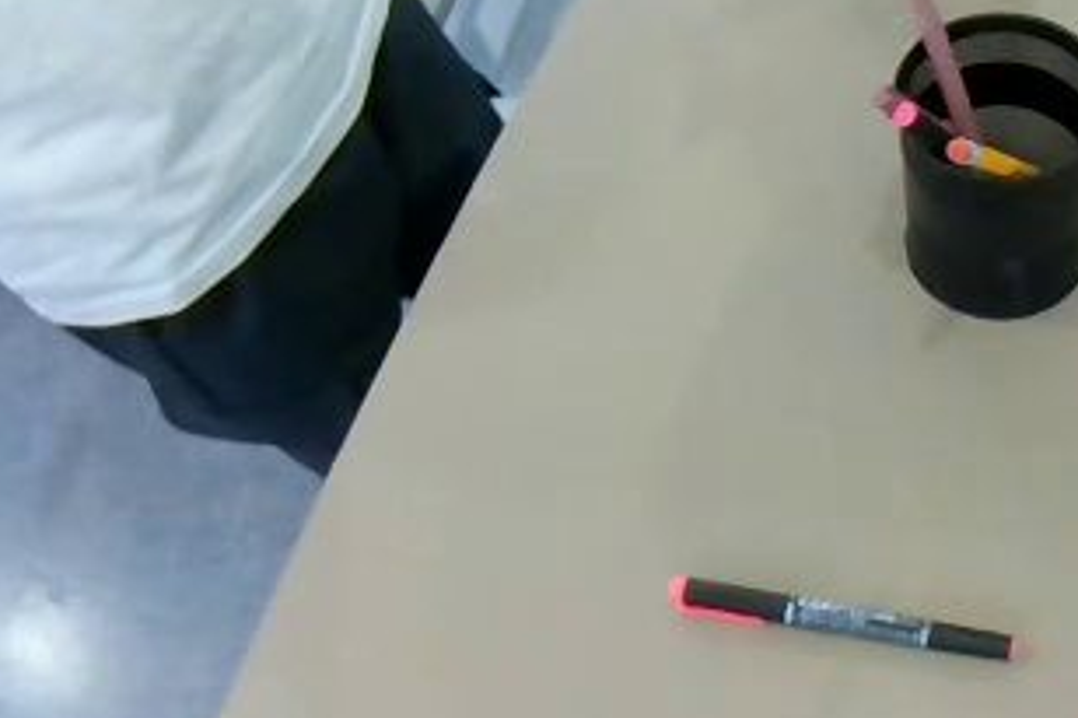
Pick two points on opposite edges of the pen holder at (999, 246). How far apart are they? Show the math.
Actual span ≈ 12.4 cm
Edge pixels: (979, 313), (1021, 14)
Span in pixels = √((1021 - 979)² + (313 - 14)²) = 302 px
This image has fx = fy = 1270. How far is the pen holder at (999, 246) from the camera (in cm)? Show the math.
Depth = focal length · actual span / span in pixels = 1270 · 12.4 / 302 = 52.1 cm
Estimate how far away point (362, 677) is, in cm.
50.8
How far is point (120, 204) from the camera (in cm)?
68.9
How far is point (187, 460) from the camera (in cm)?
173.5
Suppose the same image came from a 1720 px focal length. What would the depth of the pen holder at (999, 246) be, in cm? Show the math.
Depth = focal length · actual span / span in pixels = 1720 · 12.4 / 302 = 70.6 cm
